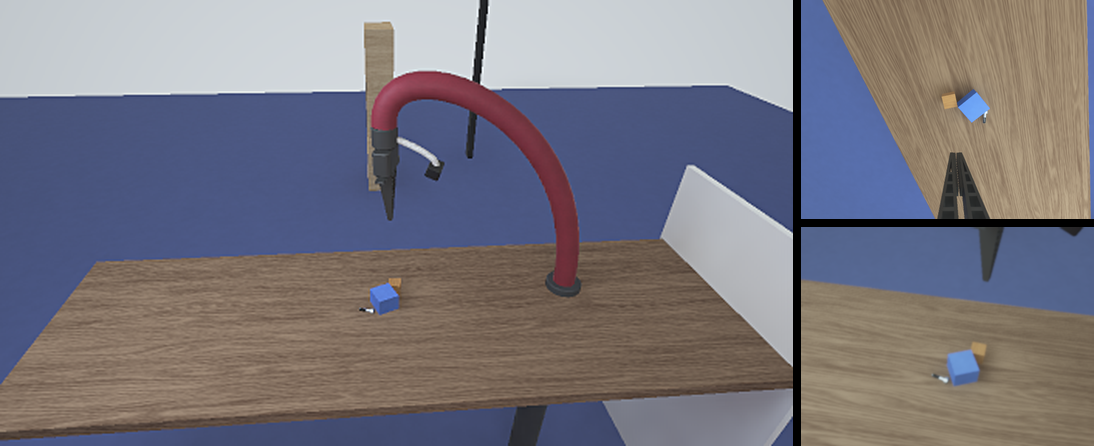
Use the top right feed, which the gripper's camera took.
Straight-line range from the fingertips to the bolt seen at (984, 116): twenty-three centimetres.
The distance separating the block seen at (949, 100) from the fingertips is nineteen centimetres.
